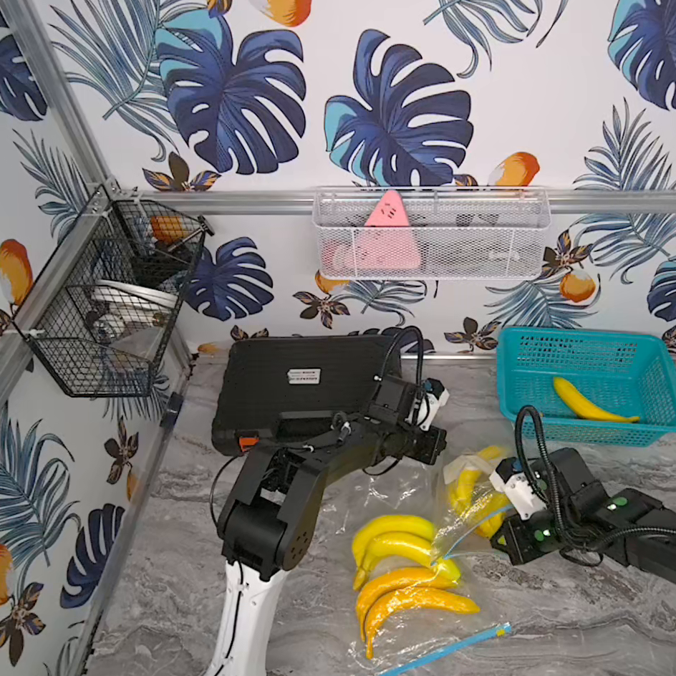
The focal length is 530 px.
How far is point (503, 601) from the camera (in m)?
0.891
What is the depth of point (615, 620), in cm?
87.1
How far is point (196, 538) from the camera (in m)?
0.961
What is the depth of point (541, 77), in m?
0.804
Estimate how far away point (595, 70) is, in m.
0.802
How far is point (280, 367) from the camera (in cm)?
113.3
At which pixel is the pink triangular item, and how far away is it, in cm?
(387, 235), 93.9 cm
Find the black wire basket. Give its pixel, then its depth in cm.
(99, 319), 85.1 cm
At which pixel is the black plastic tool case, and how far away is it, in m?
(297, 386), 1.092 m
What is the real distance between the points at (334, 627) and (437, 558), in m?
0.206
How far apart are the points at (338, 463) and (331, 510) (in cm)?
29.2
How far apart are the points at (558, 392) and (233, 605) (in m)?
0.805
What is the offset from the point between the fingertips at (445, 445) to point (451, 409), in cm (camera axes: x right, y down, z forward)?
2.1, -7.0, 11.6
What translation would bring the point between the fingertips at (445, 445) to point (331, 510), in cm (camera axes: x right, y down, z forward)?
-20.7, 11.2, -8.8
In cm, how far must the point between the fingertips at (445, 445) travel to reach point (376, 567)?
26.7
